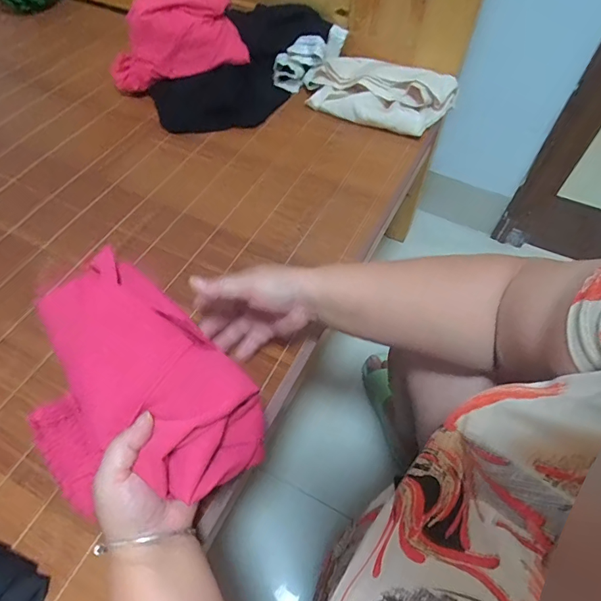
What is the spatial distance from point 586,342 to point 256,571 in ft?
2.289

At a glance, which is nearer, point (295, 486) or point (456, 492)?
point (456, 492)

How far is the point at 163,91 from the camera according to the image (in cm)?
78.9

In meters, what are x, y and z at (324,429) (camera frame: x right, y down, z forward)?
(0.046, 0.247, 0.818)

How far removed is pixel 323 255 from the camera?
0.573 m

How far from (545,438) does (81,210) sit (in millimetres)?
644

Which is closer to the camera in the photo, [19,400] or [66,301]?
[66,301]

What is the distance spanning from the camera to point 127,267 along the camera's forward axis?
399 millimetres

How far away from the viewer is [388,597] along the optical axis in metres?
0.227

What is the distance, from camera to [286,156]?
71.0 centimetres

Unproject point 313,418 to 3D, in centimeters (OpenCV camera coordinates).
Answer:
(2.5, 22.6, 82.0)

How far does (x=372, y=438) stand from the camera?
819mm

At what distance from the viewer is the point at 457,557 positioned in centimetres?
22.6

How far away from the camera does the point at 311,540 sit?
773mm

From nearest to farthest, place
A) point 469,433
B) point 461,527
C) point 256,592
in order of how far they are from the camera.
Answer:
point 461,527
point 469,433
point 256,592

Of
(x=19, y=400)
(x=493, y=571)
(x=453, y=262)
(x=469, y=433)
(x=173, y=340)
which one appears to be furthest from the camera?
(x=19, y=400)

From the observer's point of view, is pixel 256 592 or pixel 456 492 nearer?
pixel 456 492

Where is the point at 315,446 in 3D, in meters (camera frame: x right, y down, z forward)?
(0.028, 0.276, 0.812)

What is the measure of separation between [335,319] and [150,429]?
7.45 inches

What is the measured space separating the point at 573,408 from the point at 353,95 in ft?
2.109

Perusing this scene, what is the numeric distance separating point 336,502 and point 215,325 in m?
0.489

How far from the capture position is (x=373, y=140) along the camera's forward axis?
730 millimetres

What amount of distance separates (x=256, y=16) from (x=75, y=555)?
88.4cm
